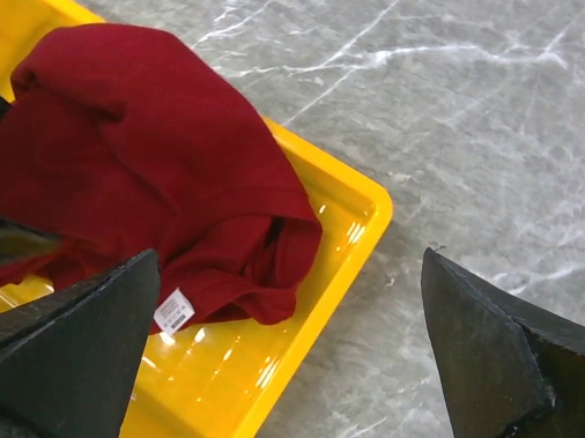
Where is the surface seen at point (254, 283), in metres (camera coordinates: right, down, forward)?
(-0.027, 0.046, 0.326)

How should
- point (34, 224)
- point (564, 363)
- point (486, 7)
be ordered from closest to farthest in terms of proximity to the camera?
point (564, 363) < point (34, 224) < point (486, 7)

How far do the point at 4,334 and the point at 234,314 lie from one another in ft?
0.865

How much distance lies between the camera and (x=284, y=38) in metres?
0.387

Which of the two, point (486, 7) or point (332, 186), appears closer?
point (332, 186)

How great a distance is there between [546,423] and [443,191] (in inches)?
11.82

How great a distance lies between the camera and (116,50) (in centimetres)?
27.1

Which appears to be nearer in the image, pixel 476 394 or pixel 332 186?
pixel 476 394

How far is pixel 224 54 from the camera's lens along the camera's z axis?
391 millimetres

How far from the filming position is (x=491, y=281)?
344 millimetres

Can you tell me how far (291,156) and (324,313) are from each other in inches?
4.36

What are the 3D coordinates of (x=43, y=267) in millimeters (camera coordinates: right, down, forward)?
(-196, 38, 360)

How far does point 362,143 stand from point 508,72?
5.28 inches

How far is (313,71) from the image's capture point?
0.381 meters

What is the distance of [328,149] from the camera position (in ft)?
1.216

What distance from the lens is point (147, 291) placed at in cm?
14.1

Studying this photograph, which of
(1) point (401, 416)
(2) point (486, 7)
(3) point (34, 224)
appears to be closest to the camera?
(3) point (34, 224)

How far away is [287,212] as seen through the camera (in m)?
0.321

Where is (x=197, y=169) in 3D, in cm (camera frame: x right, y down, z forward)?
(-6.4, -3.3, 30.6)

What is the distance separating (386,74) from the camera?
37.4cm

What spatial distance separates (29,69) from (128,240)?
117 mm

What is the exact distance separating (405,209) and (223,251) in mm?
145

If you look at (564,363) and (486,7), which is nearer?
(564,363)
